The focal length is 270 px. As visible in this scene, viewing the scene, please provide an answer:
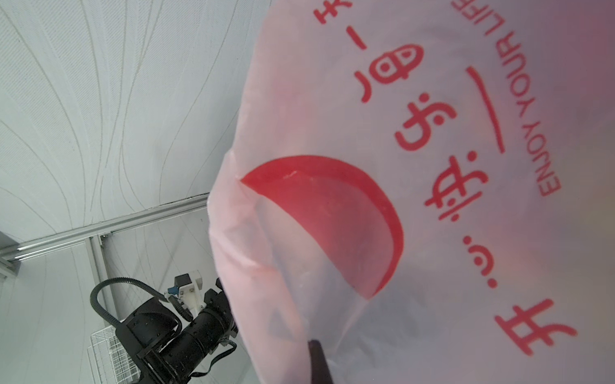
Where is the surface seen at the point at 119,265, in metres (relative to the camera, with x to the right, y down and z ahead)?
(-0.529, 0.193, 0.747)

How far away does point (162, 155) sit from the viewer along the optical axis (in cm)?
65.6

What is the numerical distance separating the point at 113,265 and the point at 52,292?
0.137 metres

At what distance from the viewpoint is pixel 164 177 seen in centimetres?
73.2

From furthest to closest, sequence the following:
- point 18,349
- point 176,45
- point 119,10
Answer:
point 18,349, point 176,45, point 119,10

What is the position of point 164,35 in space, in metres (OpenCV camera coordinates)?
(-0.223, -0.227, 0.433)

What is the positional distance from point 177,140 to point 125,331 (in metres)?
0.400

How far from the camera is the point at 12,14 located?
1.061ft

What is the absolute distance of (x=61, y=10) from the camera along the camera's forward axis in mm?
344

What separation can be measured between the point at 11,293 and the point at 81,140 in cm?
44.8

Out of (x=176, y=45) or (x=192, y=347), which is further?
(x=176, y=45)

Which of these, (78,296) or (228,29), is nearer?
(228,29)

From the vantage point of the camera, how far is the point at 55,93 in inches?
16.42

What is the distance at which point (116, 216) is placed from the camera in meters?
0.765

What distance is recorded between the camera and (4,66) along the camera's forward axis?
359 millimetres

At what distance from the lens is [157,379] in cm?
36.6

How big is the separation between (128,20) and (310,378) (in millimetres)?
489

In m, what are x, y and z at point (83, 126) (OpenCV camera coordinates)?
(-0.401, -0.109, 0.485)

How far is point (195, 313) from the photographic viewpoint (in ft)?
1.498

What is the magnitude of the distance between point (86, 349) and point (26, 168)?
1.393ft

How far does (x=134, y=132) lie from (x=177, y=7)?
0.255 meters

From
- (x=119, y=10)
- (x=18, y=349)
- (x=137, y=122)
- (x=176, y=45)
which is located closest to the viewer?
(x=119, y=10)

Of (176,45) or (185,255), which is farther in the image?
(185,255)
